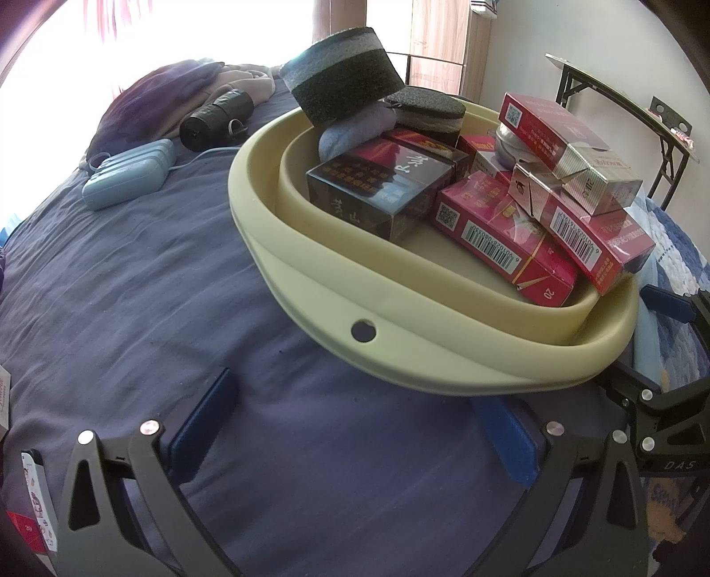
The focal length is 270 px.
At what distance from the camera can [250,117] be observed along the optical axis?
0.260m

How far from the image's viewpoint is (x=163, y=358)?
112 millimetres

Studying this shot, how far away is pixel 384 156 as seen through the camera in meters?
0.124

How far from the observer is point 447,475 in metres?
0.087

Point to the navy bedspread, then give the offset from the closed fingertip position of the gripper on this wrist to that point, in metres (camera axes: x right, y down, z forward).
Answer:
(133, 289), offset (-0.143, -0.037, 0.003)

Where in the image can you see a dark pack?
(382, 191)

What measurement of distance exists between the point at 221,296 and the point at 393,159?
0.114 m

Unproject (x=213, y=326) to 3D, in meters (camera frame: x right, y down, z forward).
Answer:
(-0.071, 0.017, 0.123)

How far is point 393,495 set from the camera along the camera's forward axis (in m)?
0.083

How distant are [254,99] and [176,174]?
6.63 inches

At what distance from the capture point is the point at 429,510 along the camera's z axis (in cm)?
7.8

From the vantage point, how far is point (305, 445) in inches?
3.76

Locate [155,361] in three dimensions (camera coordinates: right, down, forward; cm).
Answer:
(-10.3, 3.6, 11.0)

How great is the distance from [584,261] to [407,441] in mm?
112

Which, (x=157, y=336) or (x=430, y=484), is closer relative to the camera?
(x=430, y=484)

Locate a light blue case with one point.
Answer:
[129, 173]

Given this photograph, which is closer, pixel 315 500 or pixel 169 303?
pixel 315 500

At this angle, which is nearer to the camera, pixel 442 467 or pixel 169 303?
pixel 442 467

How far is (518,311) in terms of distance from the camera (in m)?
0.081

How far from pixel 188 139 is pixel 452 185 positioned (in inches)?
10.40
